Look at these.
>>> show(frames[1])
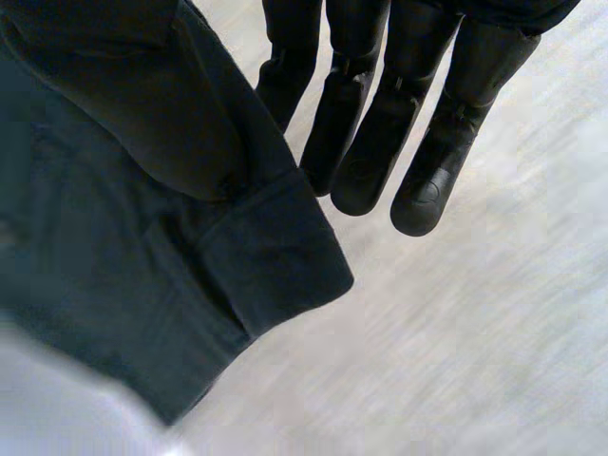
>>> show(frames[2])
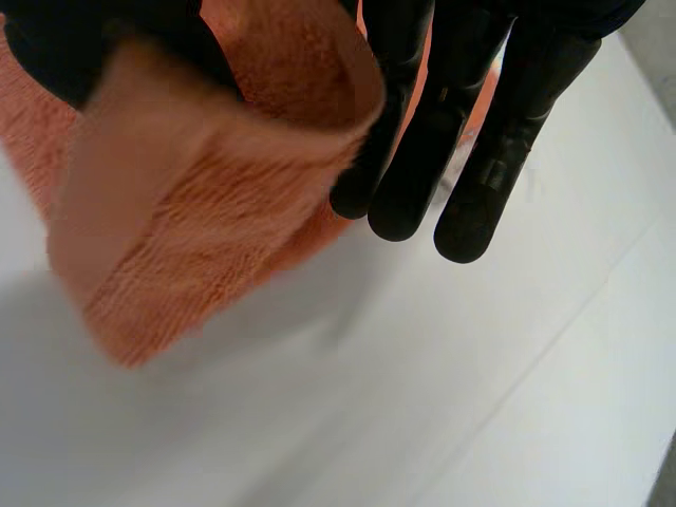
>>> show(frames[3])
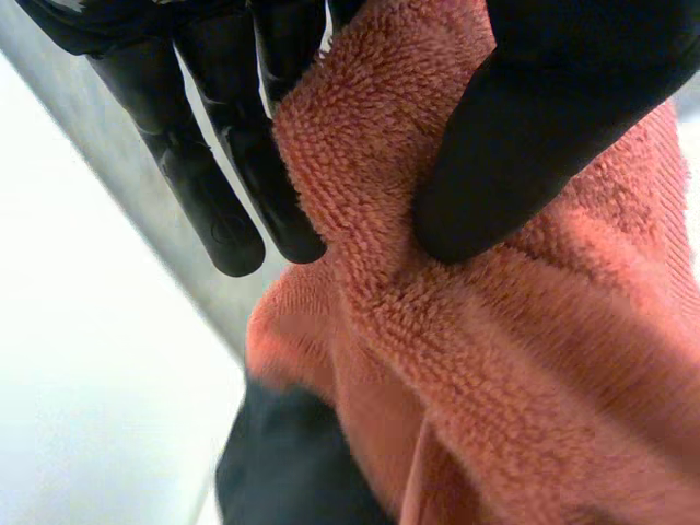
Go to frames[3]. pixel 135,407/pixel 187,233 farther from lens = pixel 187,233
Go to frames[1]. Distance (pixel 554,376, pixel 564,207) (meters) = 0.223
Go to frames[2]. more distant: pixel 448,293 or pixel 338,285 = pixel 448,293
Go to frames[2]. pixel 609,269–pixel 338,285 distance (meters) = 0.269
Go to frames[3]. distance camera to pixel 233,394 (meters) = 0.547
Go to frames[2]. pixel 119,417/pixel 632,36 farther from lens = pixel 632,36
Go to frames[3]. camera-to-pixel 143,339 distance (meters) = 0.504
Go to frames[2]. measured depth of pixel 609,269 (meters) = 0.352
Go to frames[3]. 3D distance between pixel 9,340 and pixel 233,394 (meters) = 0.244
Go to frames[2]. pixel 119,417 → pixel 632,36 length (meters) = 0.716
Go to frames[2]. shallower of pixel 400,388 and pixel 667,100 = pixel 400,388
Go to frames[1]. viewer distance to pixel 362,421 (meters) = 0.491
